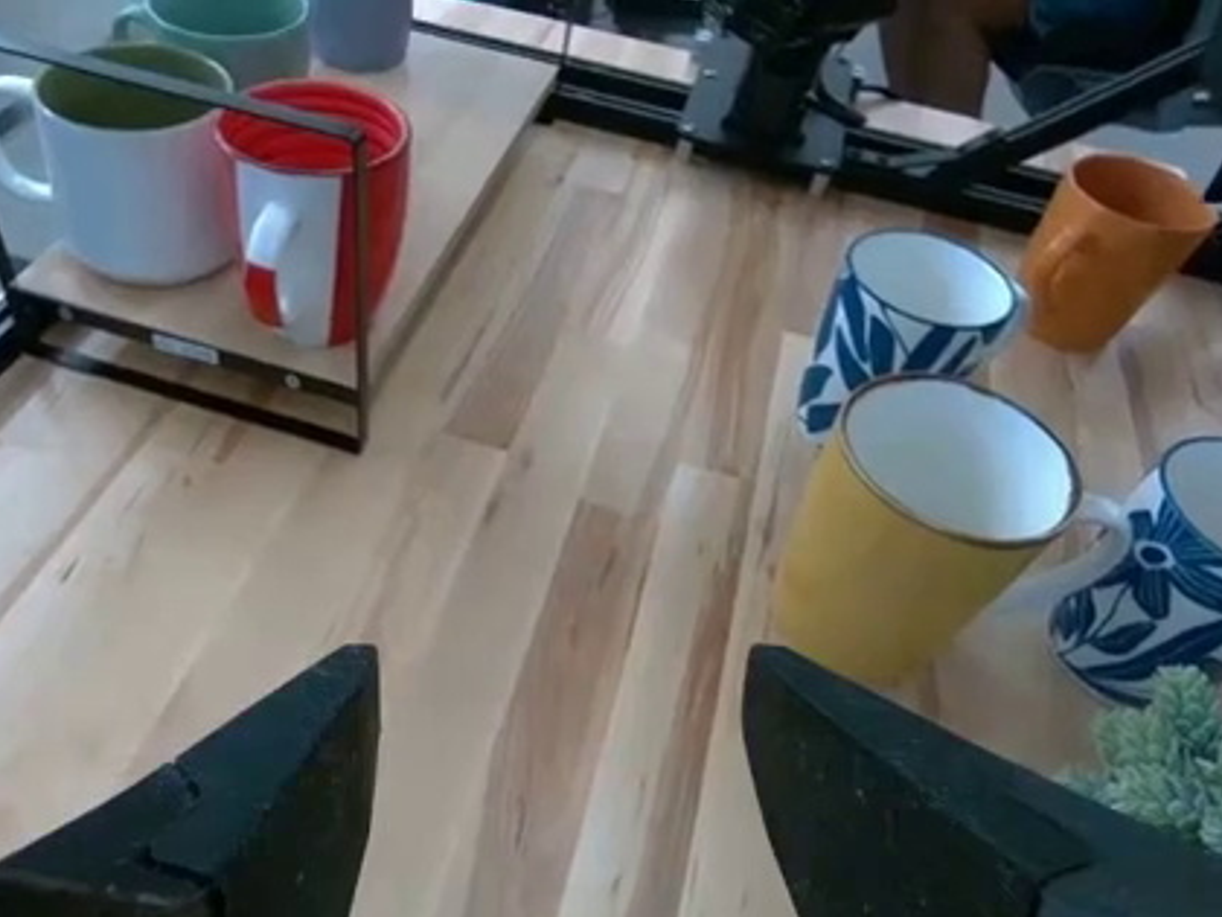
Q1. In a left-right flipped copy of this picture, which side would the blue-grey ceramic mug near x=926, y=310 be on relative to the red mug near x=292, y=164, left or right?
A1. left

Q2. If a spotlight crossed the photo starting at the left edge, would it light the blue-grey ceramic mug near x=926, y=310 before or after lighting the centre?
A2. after

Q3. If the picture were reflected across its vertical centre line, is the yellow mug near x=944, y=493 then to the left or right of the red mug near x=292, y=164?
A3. left

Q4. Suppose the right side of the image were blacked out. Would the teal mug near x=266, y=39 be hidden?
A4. no

